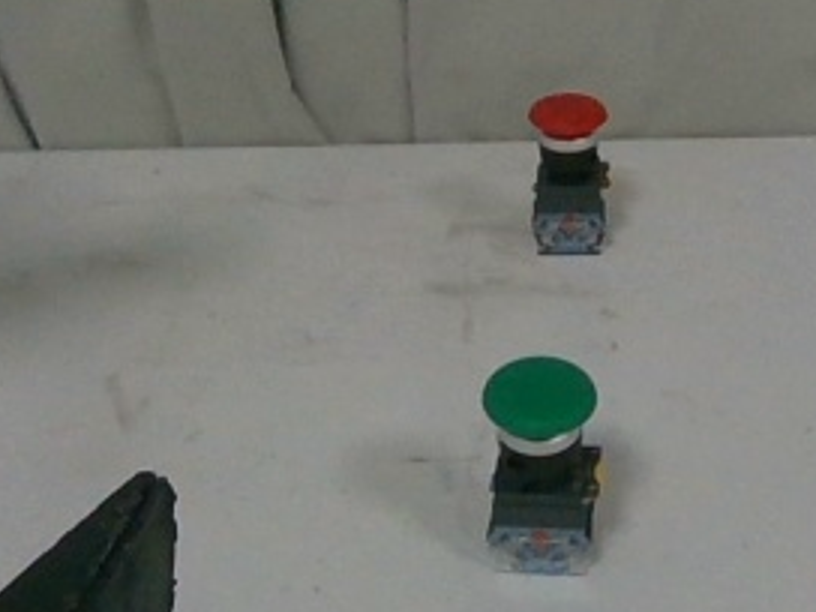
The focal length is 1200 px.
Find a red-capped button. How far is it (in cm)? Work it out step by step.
Pixel: (562, 118)
Edges: (529, 117), (607, 117)
Size in the image = 607 − 529 = 78 px
Real size ≈ 3.8 cm
Distance from the camera = focal length × real size ÷ size in the image = 1200 × 3.8 ÷ 78 = 58.5 cm
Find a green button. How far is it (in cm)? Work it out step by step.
Pixel: (541, 397)
Edges: (484, 399), (595, 399)
Size in the image = 595 − 484 = 111 px
Real size ≈ 3.8 cm
Distance from the camera = focal length × real size ÷ size in the image = 1200 × 3.8 ÷ 111 = 41.1 cm
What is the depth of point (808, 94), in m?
0.69
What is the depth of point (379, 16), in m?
0.66
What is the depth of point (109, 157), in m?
0.71
